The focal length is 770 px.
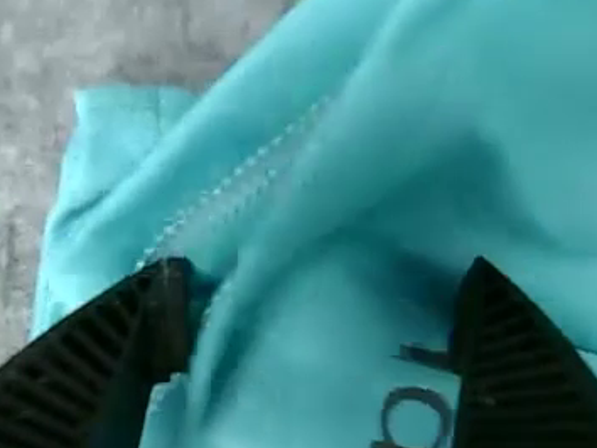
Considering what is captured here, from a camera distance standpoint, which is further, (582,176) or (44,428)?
(582,176)

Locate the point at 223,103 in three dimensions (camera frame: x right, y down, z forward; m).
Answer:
(-0.011, -0.018, 0.114)

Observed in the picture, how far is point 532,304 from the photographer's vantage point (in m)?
0.116

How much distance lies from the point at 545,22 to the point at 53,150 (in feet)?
0.256

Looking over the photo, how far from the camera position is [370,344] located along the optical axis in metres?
0.133

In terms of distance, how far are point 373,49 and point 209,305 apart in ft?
0.161

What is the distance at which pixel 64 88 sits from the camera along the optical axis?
0.117 meters

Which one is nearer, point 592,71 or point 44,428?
point 44,428

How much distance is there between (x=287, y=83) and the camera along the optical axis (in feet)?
0.374

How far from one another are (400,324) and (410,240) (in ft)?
0.047

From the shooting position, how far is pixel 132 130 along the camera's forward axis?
0.390 feet

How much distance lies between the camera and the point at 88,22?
0.368 ft

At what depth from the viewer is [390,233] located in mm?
129

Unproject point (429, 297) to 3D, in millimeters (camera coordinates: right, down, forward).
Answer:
(21, 12, 132)

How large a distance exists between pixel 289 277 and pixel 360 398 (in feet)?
0.080

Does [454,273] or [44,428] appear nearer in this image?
[44,428]

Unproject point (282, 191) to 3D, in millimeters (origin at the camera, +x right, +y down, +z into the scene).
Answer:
(-2, -5, 121)

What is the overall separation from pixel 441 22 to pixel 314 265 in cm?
4.4

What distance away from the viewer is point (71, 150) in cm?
12.0

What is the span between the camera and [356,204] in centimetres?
12.5
